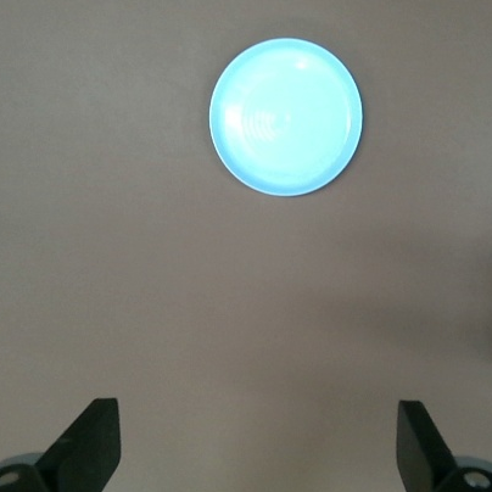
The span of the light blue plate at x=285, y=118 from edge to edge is 18 centimetres.
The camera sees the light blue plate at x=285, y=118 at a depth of 58 centimetres.
